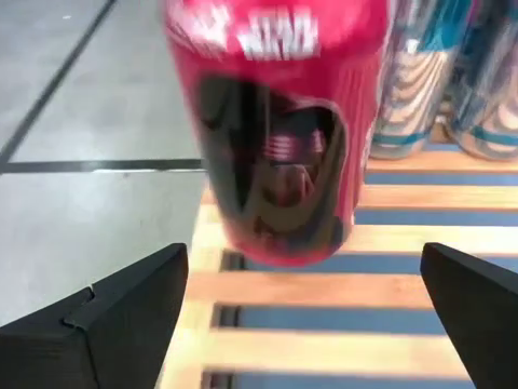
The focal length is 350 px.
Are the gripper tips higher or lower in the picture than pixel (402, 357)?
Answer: higher
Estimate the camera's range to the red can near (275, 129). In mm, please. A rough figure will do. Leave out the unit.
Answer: 107
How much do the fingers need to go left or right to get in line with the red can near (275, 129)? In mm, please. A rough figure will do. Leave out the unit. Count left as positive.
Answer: +9
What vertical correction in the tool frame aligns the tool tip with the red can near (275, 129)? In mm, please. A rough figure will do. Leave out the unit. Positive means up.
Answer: +39
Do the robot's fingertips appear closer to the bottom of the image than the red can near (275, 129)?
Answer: yes
